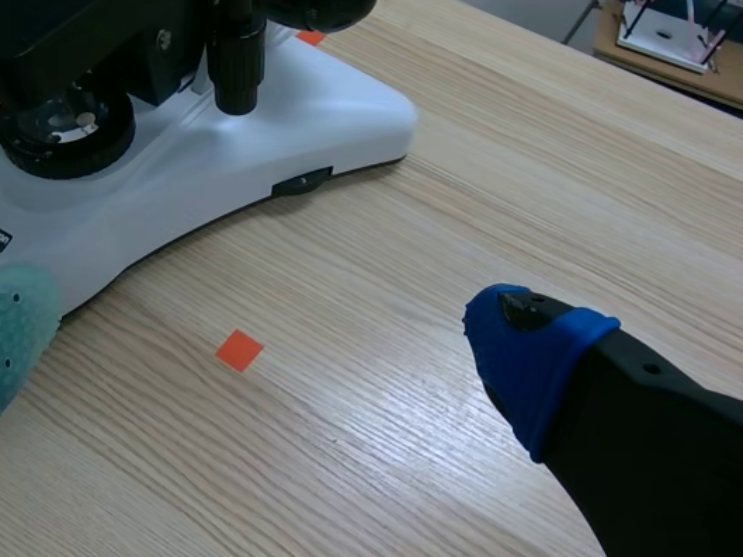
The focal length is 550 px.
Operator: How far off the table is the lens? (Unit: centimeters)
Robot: 28.3 cm
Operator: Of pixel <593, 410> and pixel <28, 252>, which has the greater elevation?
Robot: pixel <593, 410>
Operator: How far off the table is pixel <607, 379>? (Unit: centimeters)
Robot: 21.0 cm
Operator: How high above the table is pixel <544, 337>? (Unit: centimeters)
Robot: 20.2 cm
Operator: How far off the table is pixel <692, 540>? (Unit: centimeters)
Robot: 21.4 cm
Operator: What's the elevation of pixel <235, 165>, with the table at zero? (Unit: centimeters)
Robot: 5.3 cm
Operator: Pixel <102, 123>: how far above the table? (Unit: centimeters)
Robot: 8.9 cm
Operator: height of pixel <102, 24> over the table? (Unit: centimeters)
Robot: 17.4 cm
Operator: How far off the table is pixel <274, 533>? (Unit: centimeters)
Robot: 0.0 cm
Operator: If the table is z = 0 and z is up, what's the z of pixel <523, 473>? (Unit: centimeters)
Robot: 0.0 cm
